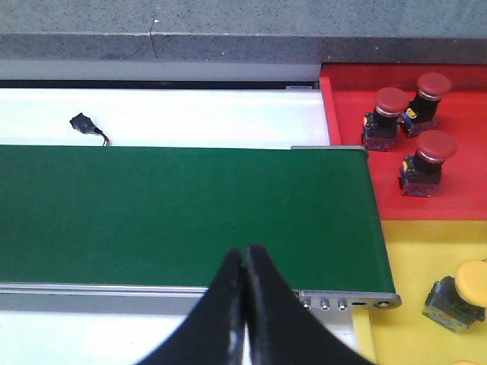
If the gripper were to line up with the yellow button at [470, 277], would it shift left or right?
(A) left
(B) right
(B) right

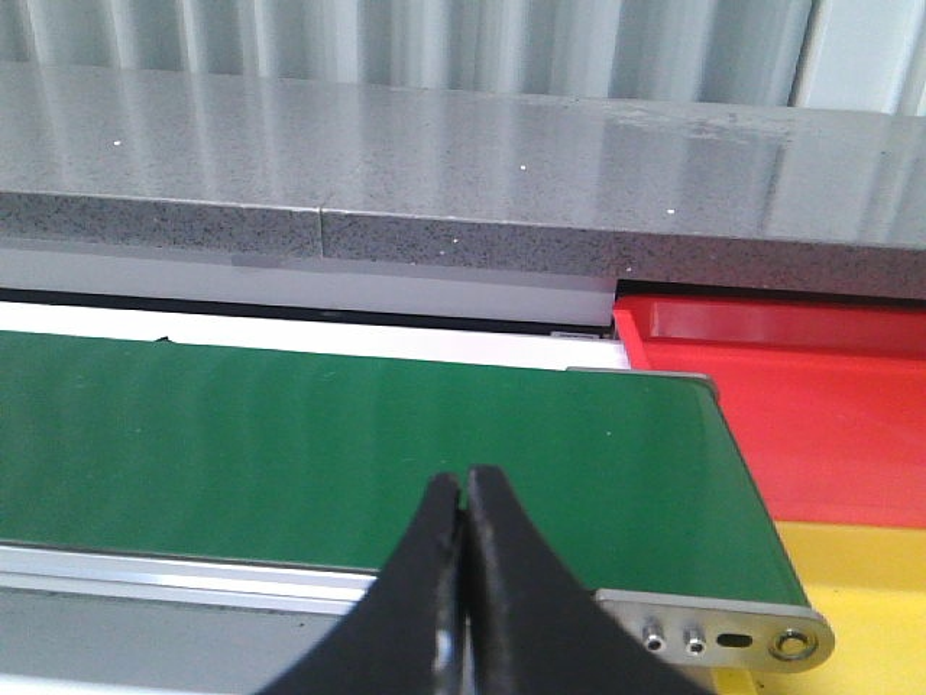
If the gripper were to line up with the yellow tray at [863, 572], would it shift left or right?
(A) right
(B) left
(A) right

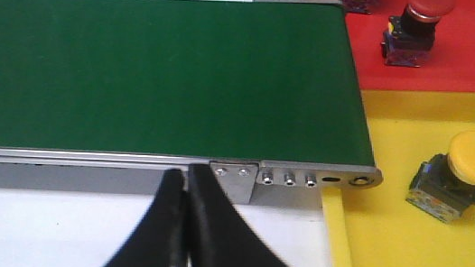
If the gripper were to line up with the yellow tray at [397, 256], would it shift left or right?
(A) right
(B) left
(A) right

